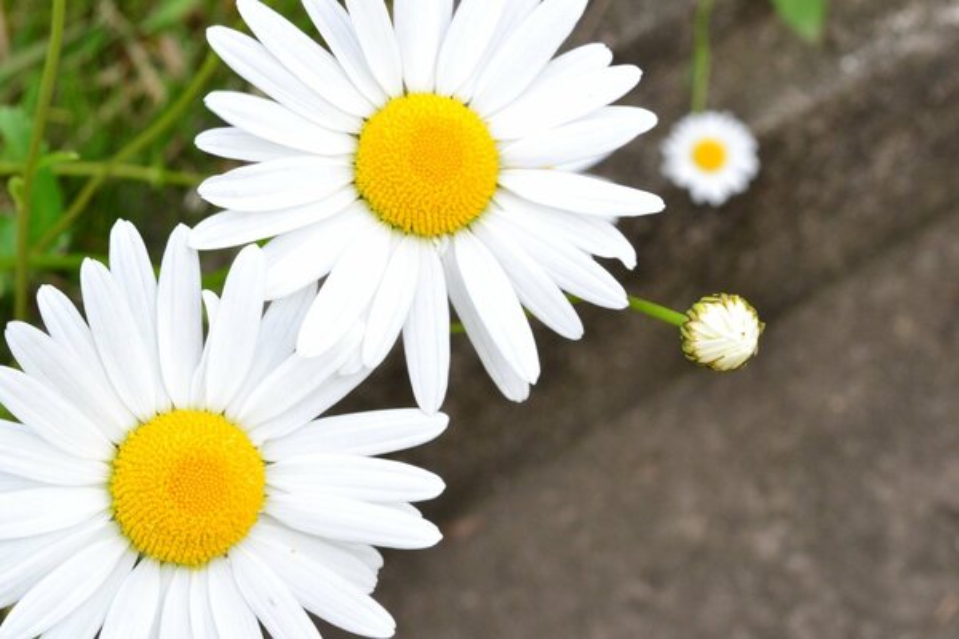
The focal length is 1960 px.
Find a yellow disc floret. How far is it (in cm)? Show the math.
Position in the image: (187, 488)
Edges: (133, 543), (240, 430)
Size in the image = sqrt((240 - 133)^2 + (543 - 430)^2) = 156 px
True size ≈ 2.2 cm
Distance = focal length * true size / size in the image = 1960 * 2.2 / 156 = 27.6 cm
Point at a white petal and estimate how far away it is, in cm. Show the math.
Position in the image: (360, 435)
Edges: (262, 448), (448, 422)
Size in the image = sqrt((448 - 262)^2 + (448 - 422)^2) = 188 px
True size ≈ 2.7 cm
Distance = focal length * true size / size in the image = 1960 * 2.7 / 188 = 28.1 cm
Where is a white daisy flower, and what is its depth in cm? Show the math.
Position in the image: (712, 157)
Edges: (665, 141), (756, 173)
Size in the image = sqrt((756 - 665)^2 + (173 - 141)^2) = 96 px
True size ≈ 2.0 cm
Distance = focal length * true size / size in the image = 1960 * 2.0 / 96 = 40.8 cm
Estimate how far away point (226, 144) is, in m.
0.274
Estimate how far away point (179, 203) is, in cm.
38.9
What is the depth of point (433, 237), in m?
0.288
